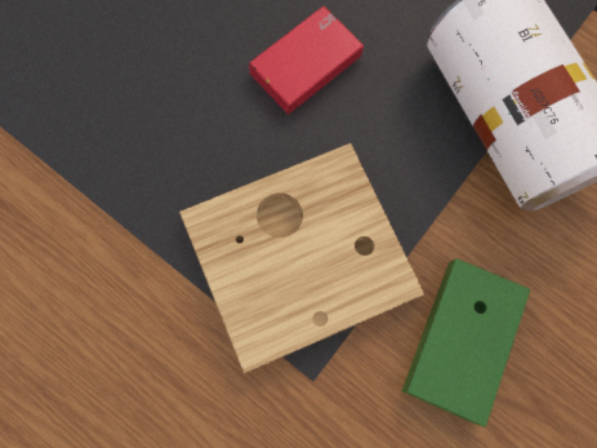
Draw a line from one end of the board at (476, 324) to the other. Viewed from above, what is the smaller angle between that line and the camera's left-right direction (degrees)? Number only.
67
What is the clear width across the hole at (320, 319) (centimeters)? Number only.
0.9
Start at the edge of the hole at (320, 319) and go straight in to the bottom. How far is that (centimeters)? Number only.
0.4
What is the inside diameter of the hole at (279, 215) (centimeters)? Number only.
2.7
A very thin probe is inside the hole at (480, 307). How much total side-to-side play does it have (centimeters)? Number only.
0.7
